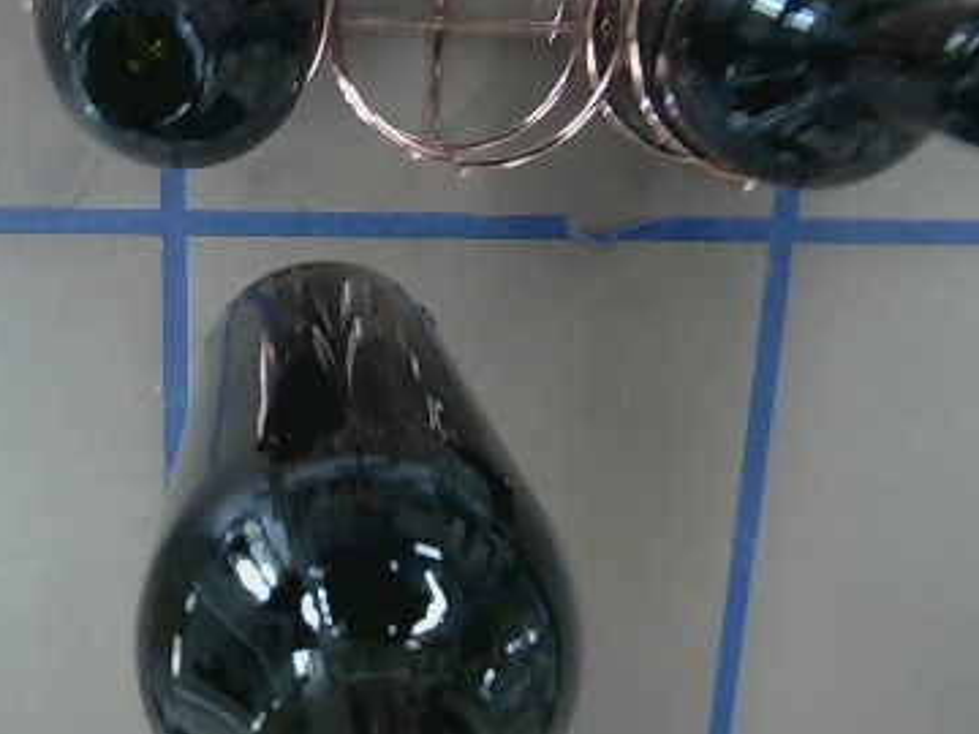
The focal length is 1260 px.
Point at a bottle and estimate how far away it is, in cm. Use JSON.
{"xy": [172, 69], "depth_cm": 23.0}
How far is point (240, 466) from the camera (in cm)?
20.1
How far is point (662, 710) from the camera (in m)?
0.553
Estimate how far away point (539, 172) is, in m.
0.486
